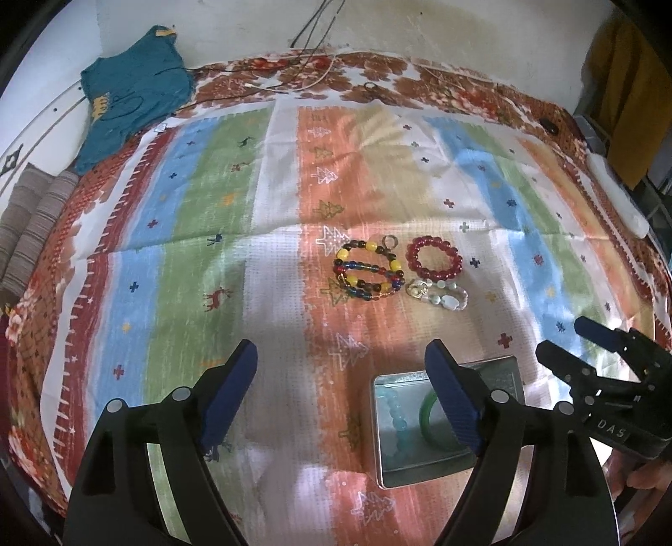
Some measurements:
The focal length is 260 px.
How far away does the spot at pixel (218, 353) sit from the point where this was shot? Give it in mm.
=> I'd say 232 mm.
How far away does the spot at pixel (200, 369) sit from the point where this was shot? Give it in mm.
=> I'd say 222 mm.
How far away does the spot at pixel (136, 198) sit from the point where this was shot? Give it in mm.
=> I'd say 340 mm.
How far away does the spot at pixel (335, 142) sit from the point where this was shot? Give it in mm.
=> I'd say 429 mm.
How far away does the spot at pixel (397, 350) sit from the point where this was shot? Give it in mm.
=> I'd say 258 mm.
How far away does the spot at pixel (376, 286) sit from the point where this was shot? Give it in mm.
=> I'd say 293 mm.
